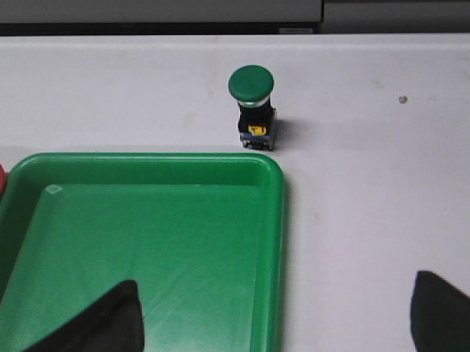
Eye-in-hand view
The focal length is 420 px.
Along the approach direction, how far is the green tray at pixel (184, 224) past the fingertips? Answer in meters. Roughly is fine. 0.24 meters.
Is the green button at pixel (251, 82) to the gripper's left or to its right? Left.
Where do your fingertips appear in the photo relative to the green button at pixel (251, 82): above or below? Below.
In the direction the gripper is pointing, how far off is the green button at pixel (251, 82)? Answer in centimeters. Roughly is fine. 26 centimeters.
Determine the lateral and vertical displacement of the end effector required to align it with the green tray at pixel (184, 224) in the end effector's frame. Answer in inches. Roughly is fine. Left: 3 inches; down: 3 inches.
